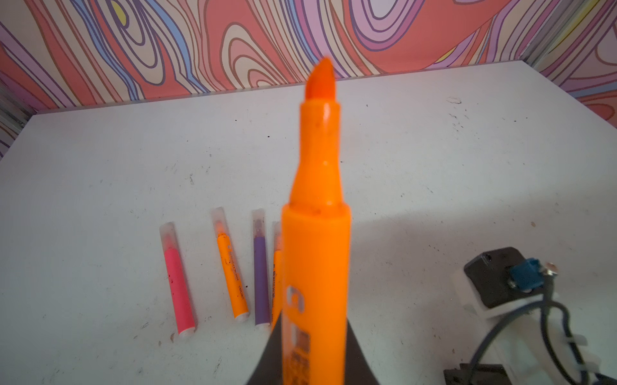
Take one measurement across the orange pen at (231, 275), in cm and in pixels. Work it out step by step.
Real size ≈ 14.5 cm
Edges: (215, 209), (243, 321)
Size in the image = √((243 - 215)² + (321 - 209)²) = 115 px
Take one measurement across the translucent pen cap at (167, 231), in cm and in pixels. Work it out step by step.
Real size ≈ 3.5 cm
Edges: (166, 223), (170, 248)
Size in the image = √((170 - 166)² + (248 - 223)²) = 25 px
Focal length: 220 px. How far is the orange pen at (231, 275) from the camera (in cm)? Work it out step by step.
Distance from the camera = focal length · real size / size in the image = 220 · 14.5 / 115 = 27.7 cm
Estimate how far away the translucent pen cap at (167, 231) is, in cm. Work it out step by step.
Distance from the camera = focal length · real size / size in the image = 220 · 3.5 / 25 = 30.8 cm
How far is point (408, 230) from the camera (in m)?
0.302
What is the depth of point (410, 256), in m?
0.282
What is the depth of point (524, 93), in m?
0.481
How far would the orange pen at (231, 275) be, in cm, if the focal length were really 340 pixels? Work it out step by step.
Distance from the camera = focal length · real size / size in the image = 340 · 14.5 / 115 = 42.9 cm
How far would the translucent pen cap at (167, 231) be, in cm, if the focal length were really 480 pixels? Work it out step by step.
Distance from the camera = focal length · real size / size in the image = 480 · 3.5 / 25 = 67.2 cm
